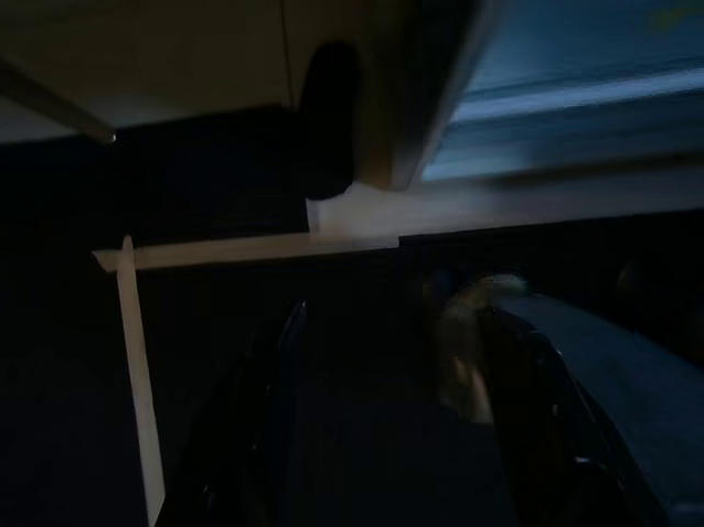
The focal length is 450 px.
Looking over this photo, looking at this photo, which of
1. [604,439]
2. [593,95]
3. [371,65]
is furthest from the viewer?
[371,65]

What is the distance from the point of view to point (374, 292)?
65.1cm

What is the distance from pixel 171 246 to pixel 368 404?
37.8 centimetres

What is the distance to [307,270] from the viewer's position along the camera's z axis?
2.166ft

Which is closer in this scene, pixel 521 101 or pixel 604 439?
pixel 604 439

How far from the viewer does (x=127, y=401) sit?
705 mm

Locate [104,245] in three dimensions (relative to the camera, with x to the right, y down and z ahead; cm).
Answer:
(-38.1, -2.8, 69.0)

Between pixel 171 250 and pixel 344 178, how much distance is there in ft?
0.93

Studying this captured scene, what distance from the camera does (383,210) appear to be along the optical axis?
2.114ft

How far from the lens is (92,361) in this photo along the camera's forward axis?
70.6cm

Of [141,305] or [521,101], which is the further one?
[141,305]

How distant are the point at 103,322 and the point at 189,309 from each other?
144 millimetres

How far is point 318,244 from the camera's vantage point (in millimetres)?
657

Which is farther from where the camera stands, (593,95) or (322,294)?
(322,294)

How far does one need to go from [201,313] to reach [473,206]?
1.417ft

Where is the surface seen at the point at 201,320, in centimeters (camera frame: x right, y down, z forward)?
(-22.8, 8.6, 68.1)

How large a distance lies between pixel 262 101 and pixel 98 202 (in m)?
0.29

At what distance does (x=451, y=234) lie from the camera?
0.64m

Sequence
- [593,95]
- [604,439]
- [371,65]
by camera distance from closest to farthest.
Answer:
[604,439], [593,95], [371,65]

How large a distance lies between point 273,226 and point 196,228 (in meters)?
0.12

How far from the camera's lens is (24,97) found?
539mm

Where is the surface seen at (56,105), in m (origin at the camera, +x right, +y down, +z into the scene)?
(-0.380, -0.204, 0.576)

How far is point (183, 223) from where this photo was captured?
0.68 metres
